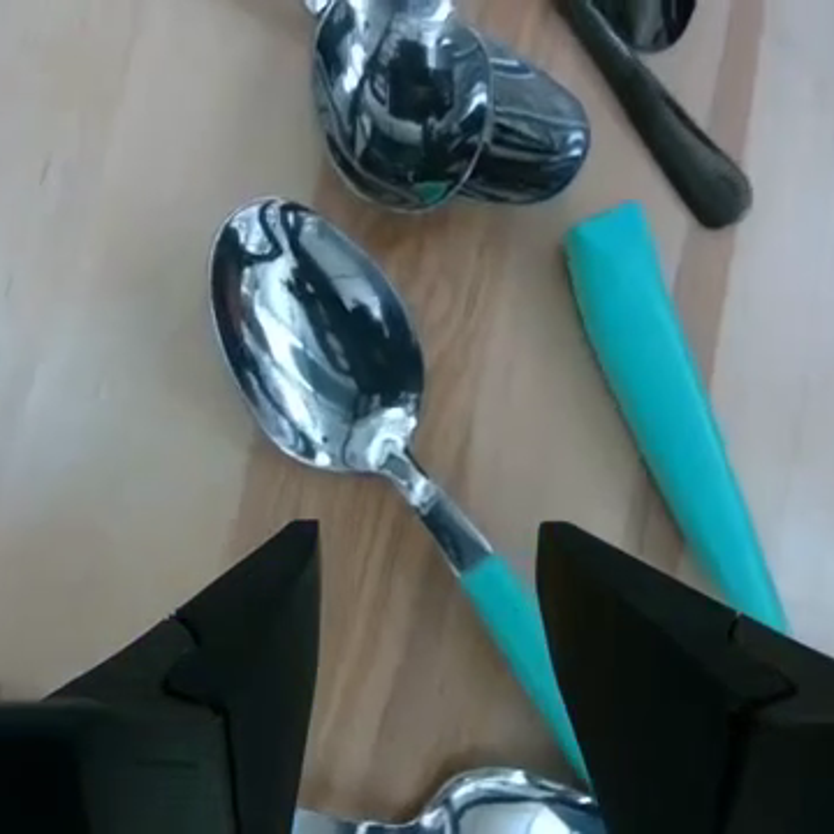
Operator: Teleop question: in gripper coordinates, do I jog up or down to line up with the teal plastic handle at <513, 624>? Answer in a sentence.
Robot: In gripper coordinates, pointing straight at the teal plastic handle at <513, 624> requires the gripper to move down.
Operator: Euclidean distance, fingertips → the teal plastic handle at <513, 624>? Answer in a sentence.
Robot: Right now, the teal plastic handle at <513, 624> is 56 mm from the gripper tips.
